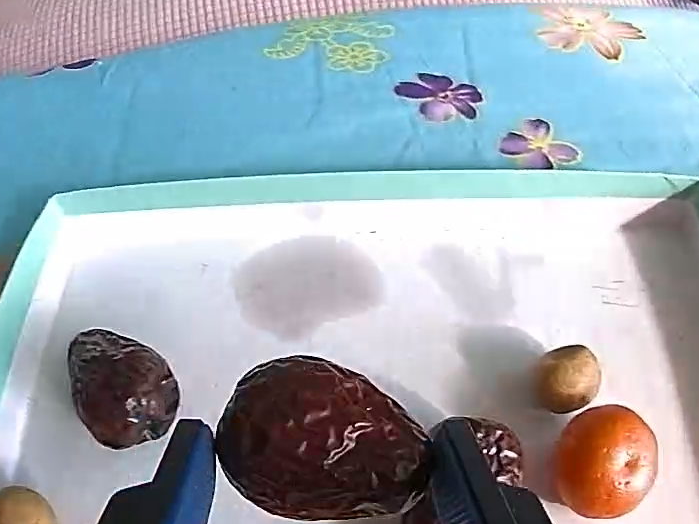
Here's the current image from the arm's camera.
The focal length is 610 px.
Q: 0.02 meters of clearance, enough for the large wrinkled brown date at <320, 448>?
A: no
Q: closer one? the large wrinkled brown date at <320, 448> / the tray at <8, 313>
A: the large wrinkled brown date
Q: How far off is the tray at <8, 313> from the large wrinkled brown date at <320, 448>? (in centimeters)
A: 16.9 centimeters
